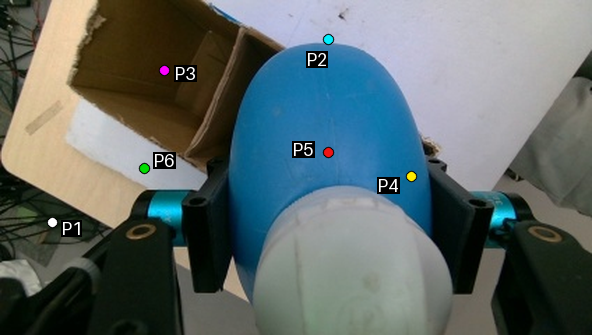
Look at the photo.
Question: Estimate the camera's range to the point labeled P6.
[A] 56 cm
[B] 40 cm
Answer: B

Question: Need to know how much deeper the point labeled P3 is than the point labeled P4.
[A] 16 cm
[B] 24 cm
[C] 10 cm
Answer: B

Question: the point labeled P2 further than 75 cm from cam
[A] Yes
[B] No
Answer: B

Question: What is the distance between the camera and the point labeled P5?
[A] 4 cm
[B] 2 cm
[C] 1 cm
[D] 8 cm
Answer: D

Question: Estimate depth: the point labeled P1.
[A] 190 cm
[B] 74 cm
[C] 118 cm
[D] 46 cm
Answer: C

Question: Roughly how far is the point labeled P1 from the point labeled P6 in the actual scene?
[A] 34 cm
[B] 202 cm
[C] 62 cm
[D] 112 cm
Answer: D

